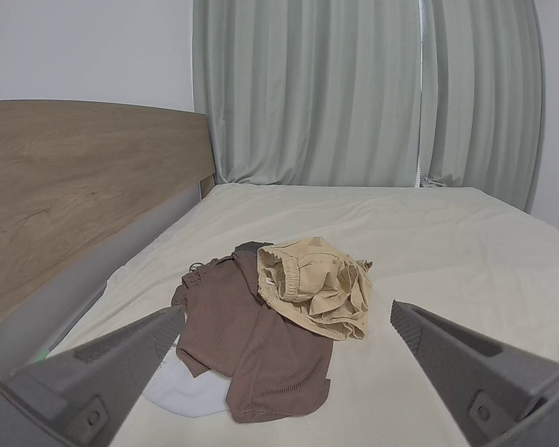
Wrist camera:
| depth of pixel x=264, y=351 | 0.34 meters |
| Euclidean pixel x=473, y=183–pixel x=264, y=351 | 1.97 meters |
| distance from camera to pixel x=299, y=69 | 1.16 meters |
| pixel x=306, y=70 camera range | 1.17 meters |
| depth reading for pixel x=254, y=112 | 1.31 meters |
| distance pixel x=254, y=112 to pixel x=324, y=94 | 0.46 meters |
